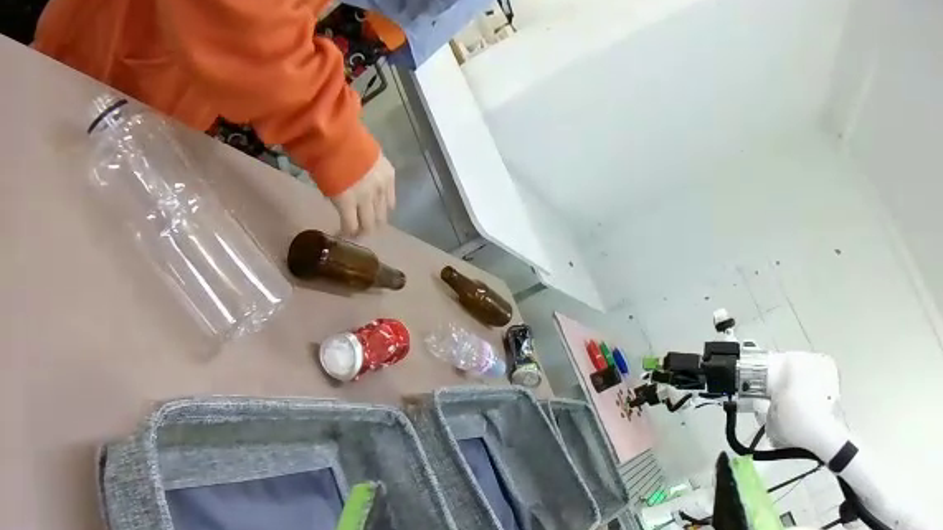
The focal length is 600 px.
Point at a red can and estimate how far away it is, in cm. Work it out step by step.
Position in the image: (367, 350)
Edge pixels: (357, 329), (372, 370)
Size in the image = sqrt((372 - 357)^2 + (370 - 329)^2) = 44 px
Actual size ≈ 4.5 cm
Depth = focal length * actual size / size in the image = 600 * 4.5 / 44 = 61.4 cm
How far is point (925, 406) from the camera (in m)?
2.988
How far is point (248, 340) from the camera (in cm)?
49.7
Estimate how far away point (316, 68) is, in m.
0.499
